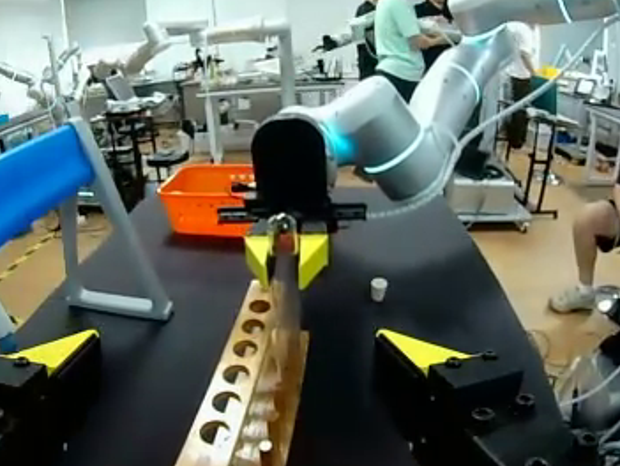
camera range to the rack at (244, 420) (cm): 25.4
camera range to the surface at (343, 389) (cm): 38.0
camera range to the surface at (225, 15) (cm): 459.5
